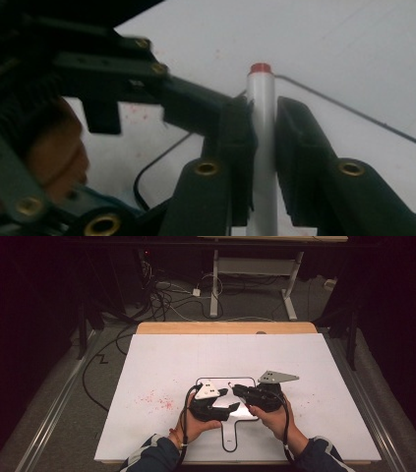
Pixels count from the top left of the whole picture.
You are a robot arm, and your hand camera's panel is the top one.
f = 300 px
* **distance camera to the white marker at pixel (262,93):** 102 mm
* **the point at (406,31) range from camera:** 266 mm
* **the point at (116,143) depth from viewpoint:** 276 mm
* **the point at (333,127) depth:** 213 mm
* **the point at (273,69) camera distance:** 284 mm
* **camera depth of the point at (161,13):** 444 mm
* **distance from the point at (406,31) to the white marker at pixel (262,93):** 249 mm
